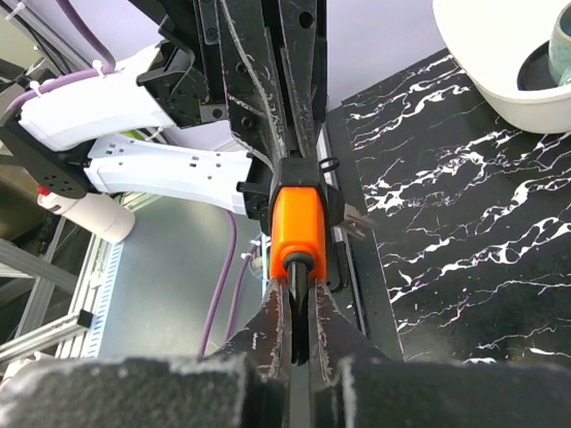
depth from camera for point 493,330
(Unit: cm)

Roughly 37.8 centimeters

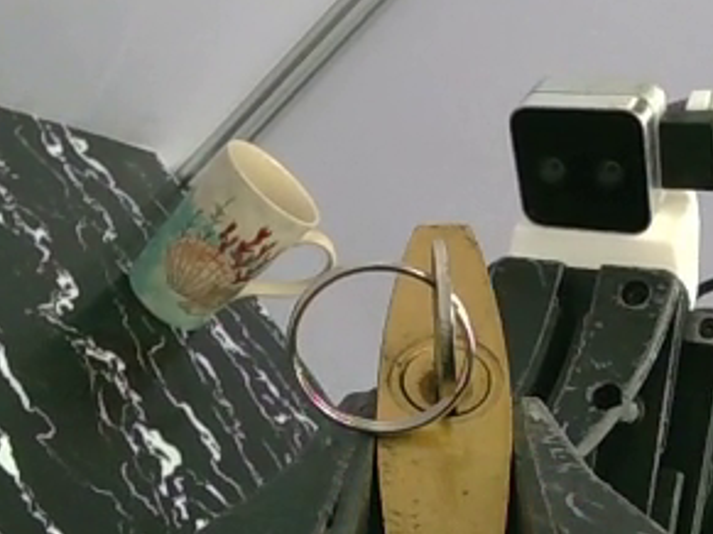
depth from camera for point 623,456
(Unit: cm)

Roughly 24.6 centimeters

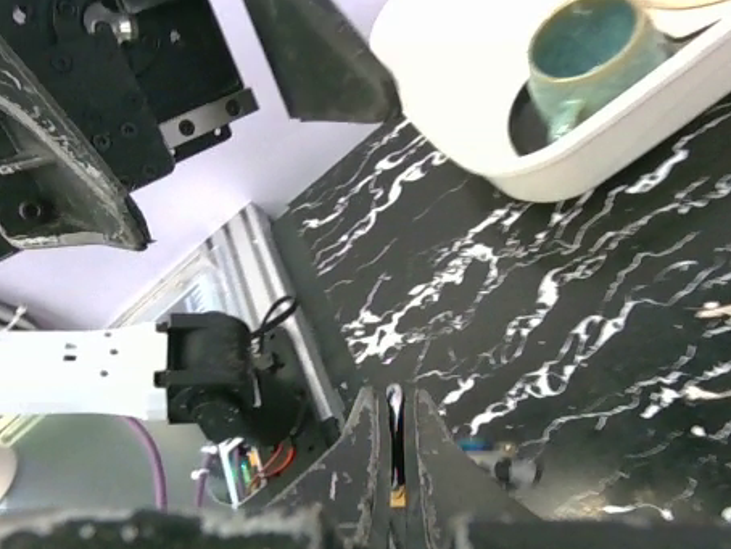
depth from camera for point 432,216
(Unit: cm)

Roughly 61.2 centimeters

